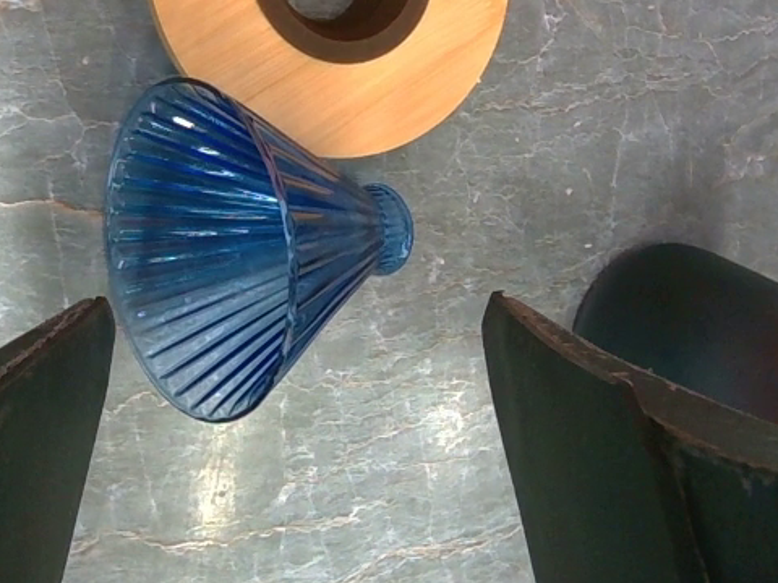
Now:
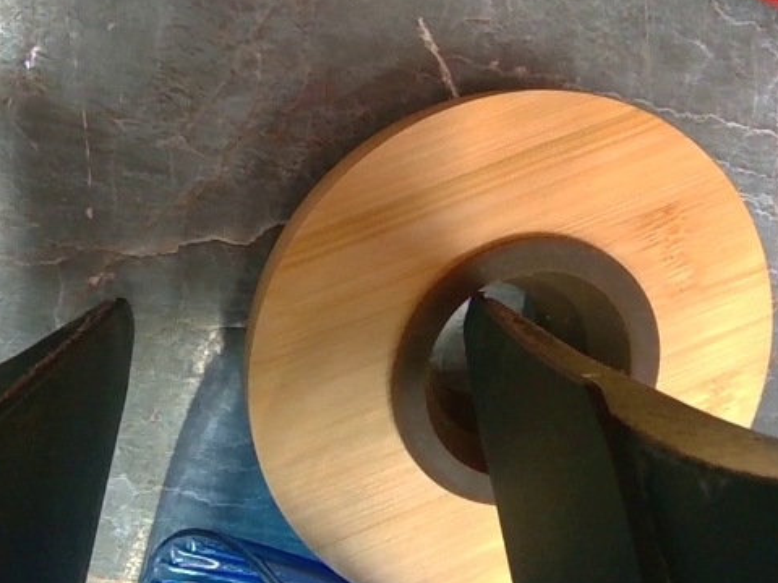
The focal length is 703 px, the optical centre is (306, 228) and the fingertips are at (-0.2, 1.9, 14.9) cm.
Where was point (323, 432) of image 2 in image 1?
[208, 12]
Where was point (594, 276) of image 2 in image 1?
out of view
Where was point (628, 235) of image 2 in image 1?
out of view
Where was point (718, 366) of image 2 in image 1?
out of view
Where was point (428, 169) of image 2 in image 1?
out of view
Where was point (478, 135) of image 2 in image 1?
out of view
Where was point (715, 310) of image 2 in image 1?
out of view
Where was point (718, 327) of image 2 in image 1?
out of view
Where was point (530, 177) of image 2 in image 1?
out of view
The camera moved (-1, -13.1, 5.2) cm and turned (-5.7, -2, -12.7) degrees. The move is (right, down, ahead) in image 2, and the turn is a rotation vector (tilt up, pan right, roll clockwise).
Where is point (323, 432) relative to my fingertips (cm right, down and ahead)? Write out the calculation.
Match in image 1: (208, 12)
Lens distortion: small
With the camera's turn undone = (208, 12) rotated by (5.7, 2, 12.7) degrees = (289, -80)
Disparity in y = -80 − 432 = -512 px
Pixels from centre = -80 − 228 = -308 px
Depth = (focal length × move down − pixels from centre × move ahead) / disparity = (703 × (-13.1) − (-308) × 5.2) / (-512) = (-9209.3 − (-1601.6)) / (-512) = -7607.7 / (-512) = 14.9 cm
Right of the camera = (x − centre x) × depth / focal length = (323 − 306) × 14.9 / 703 = 0.4 cm
Down from the camera = (y − centre y) × depth / focal length = (432 − 228) × 14.9 / 703 = 4.3 cm
From the fingertips = (right, down, depth) − fingertips = (0.4, 4.3, 14.9) − (-0.2, 1.9, 14.9) = (0.6, 2.4, 0.0) cm
Is that point where the fingertips would close? maybe
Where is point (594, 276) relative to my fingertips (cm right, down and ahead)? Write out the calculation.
Match in image 1: out of view, so can't triangulate
Depth ≈ 14.8 cm
Right of the camera = (x − centre x) × depth / focal length = (594 − 306) × 14.8 / 703 = 6.1 cm
Down from the camera = (y − centre y) × depth / focal length = (276 − 228) × 14.8 / 703 = 1.0 cm
From the fingertips = (right, down, depth) − fingertips = (6.1, 1.0, 14.8) − (-0.2, 1.9, 14.9) = (6.3, -0.9, -0.1) cm
Is that point where the fingertips would close? no
